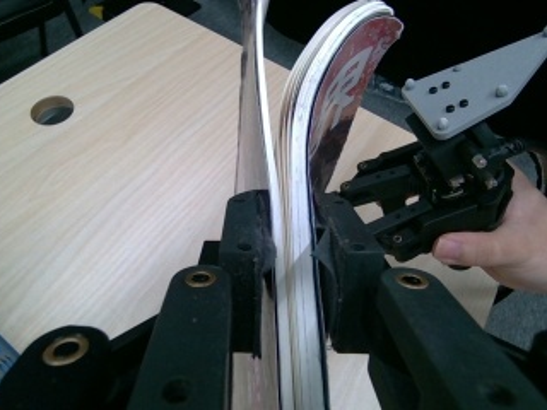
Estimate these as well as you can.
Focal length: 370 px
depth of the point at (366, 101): 1379 mm
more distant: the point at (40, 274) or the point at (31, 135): The point at (31, 135)
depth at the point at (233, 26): 1524 mm
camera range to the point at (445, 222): 231 mm
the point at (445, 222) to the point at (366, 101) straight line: 1235 mm
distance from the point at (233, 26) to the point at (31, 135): 1304 mm
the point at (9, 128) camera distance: 407 mm
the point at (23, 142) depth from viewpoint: 399 mm
